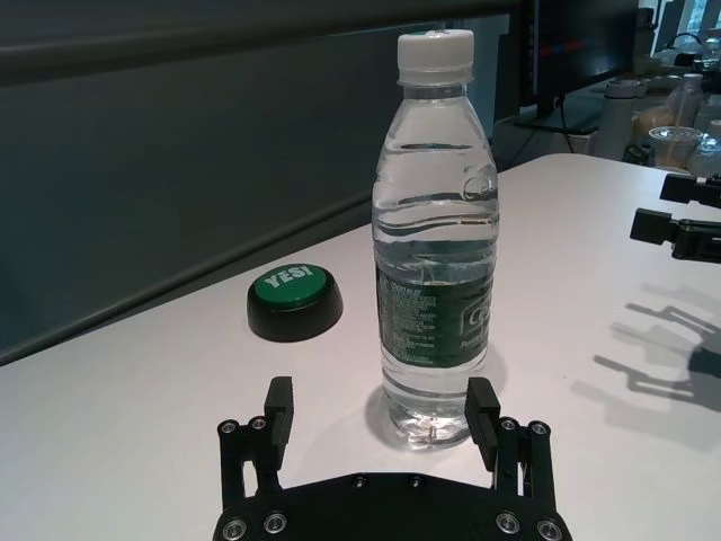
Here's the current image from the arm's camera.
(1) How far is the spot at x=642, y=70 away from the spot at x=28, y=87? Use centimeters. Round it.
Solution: 159
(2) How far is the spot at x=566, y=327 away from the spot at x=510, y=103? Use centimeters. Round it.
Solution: 93
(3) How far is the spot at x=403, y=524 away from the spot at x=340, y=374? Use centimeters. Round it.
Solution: 23
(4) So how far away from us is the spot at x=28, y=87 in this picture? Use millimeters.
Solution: 518
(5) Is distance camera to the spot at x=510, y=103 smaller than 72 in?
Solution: yes
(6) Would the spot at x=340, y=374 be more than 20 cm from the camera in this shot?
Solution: yes
